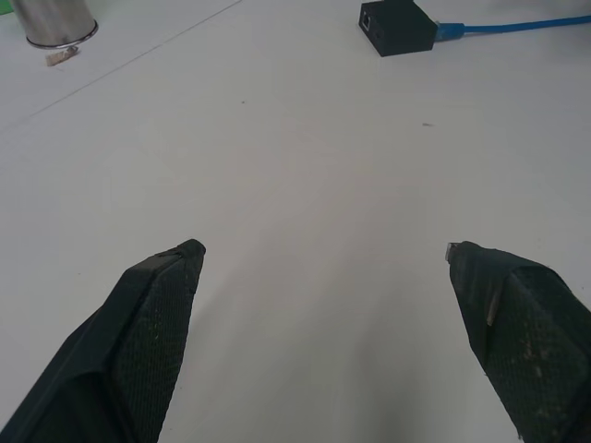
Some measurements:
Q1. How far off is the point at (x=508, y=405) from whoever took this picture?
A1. Approximately 73 millimetres

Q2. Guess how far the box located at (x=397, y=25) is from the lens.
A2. Approximately 280 millimetres

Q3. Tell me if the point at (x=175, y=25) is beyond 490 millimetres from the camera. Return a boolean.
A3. False

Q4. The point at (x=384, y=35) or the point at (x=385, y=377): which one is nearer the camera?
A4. The point at (x=385, y=377)

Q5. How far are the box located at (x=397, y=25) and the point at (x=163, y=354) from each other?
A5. Approximately 294 millimetres

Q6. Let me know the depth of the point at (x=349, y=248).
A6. Approximately 175 millimetres

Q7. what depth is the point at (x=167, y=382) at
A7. Approximately 75 millimetres

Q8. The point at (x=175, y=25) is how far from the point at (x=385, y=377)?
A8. Approximately 340 millimetres

